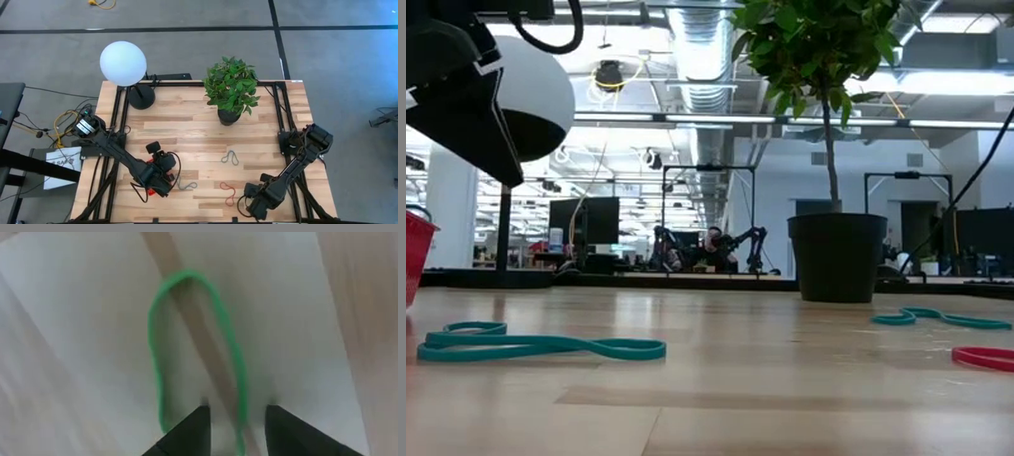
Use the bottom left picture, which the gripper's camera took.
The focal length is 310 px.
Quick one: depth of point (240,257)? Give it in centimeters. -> about 8.8 cm
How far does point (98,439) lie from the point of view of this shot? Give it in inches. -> about 4.6 in
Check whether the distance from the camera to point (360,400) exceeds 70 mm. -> yes
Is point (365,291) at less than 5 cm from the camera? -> no
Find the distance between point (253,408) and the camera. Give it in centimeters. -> about 10.8 cm
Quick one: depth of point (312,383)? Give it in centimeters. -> about 10.3 cm
